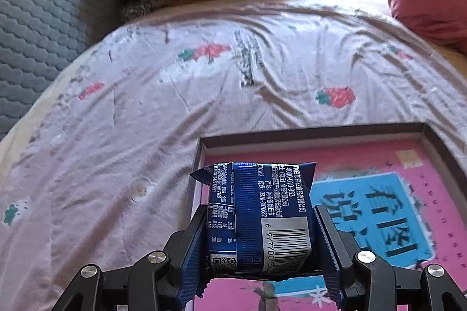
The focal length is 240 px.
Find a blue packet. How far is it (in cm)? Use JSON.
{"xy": [260, 211], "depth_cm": 10.4}
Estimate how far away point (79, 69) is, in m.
0.497
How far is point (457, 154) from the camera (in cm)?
27.2
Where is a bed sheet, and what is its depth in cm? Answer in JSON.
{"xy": [186, 73], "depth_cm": 42.2}
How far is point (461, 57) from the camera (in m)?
0.537
